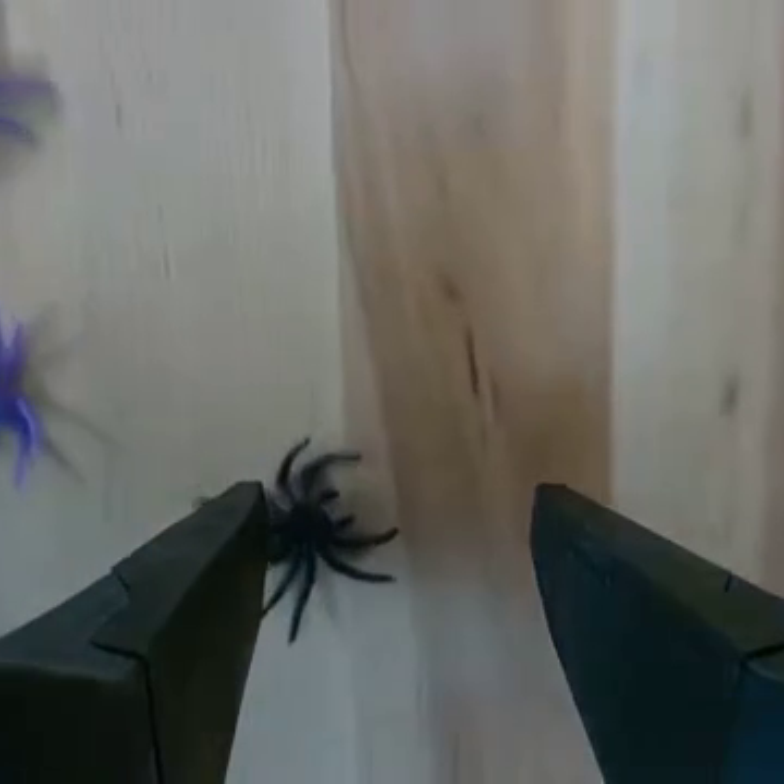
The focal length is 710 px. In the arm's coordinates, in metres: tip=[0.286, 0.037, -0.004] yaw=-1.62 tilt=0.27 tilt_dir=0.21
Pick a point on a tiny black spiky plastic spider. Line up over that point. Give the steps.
Tiny black spiky plastic spider: pixel (316, 536)
Where the gripper would land: (408, 507)
Error right in the picture ~ -0.015 m
Error up in the picture ~ -0.006 m
Picture right, in the arm's axes = (cos(yaw), sin(yaw)) = (cos(-1.62), sin(-1.62)) = (-0.049, -0.999)
Picture up, in the arm's axes = (-sin(yaw), cos(yaw)) = (0.999, -0.049)
Move = error right * picture right + error up * picture up = -0.015 * (-0.049, -0.999) + (-0.006) * (0.999, -0.049) = (-0.005, 0.015) m
Goal = tip + move = (0.286, 0.037) + (-0.005, 0.015) = (0.281, 0.052) m
Length of the move = sqrt((-0.005)**2 + 0.015**2) = 0.016 m
Lined up before moving (within 0.02 m)? 0.016 < 0.02, so yes
